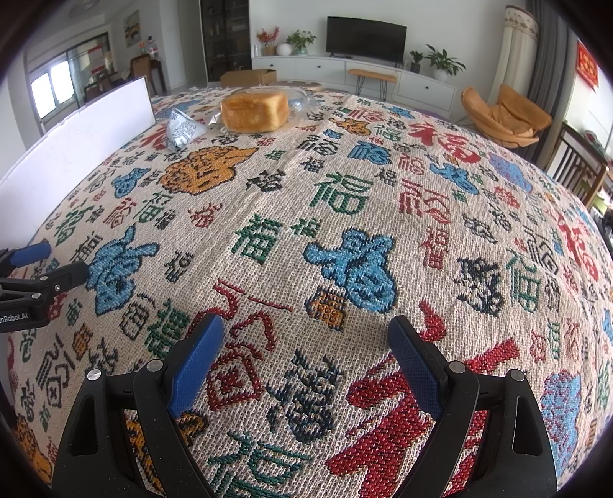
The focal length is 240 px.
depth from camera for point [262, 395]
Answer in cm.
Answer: 9 centimetres
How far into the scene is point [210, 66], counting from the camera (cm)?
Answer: 232 centimetres
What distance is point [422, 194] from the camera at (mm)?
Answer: 185 millimetres
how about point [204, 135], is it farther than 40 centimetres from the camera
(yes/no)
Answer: No
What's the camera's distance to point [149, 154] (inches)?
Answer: 10 inches
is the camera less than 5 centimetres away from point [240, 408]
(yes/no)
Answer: No
